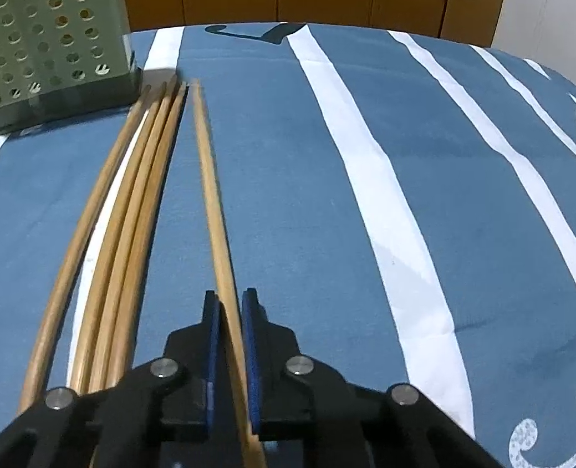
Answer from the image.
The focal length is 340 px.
- How big is the depth gap between the surface at 123,44 and the surface at 199,408 in inches? Answer in a sentence.
- The surface at 123,44 is 4.5 in farther back.
- Tell me the distance from the camera to the surface at 372,116. Report lengths in inches. Tell me briefly.
- Roughly 8.9 in from the viewpoint.
- Compared with the surface at 178,70, is the surface at 163,419 closer to the camera? Answer yes or no.
- Yes
- I want the one farther from the camera, the surface at 513,176 or the surface at 474,234. Tell me briefly.
- Looks like the surface at 513,176.
- What distance is there between the surface at 513,176 and the surface at 123,44 in inches? Tell me briefly.
- 11.2 in or so.
